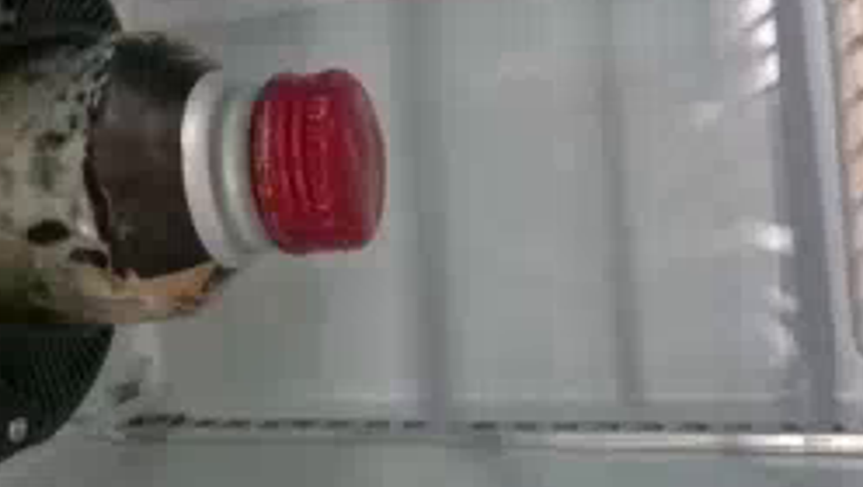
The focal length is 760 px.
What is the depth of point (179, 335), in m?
0.348
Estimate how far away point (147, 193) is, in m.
0.130
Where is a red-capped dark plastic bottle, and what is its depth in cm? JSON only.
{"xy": [22, 186], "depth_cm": 13.4}
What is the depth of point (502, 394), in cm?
31.4
